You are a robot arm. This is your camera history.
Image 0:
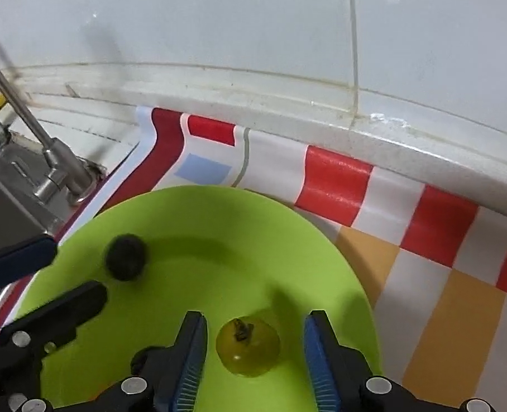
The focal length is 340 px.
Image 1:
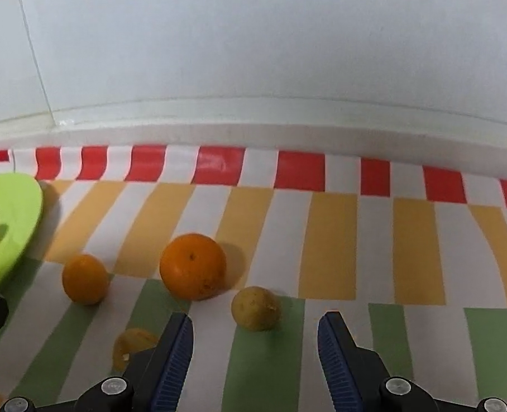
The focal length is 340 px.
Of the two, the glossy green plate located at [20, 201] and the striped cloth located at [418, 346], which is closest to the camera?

striped cloth

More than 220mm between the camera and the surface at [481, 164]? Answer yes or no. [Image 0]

no

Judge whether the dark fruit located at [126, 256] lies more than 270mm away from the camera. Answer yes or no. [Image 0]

no

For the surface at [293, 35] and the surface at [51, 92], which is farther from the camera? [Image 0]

surface at [51, 92]

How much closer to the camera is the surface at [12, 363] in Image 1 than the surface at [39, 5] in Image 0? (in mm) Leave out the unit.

81

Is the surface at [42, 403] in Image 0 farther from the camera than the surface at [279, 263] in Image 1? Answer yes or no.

no

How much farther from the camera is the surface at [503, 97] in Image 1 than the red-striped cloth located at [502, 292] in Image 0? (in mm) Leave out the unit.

100

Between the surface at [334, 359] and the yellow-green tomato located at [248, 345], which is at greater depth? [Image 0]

yellow-green tomato located at [248, 345]

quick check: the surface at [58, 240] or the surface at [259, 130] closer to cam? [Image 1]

surface at [58, 240]

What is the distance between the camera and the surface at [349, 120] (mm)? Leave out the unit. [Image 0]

188

